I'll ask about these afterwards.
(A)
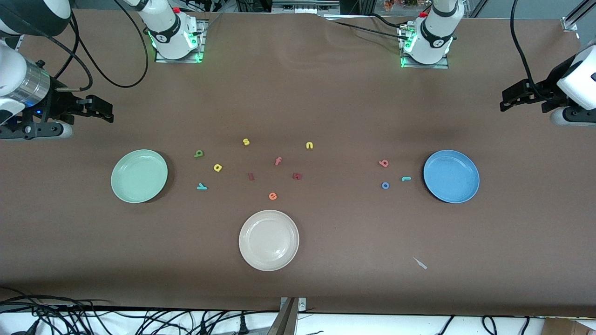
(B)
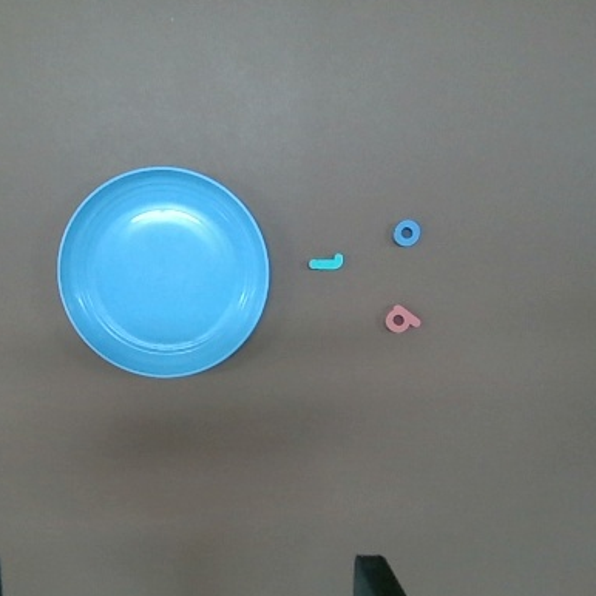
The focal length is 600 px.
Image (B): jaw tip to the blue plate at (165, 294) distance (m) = 0.434
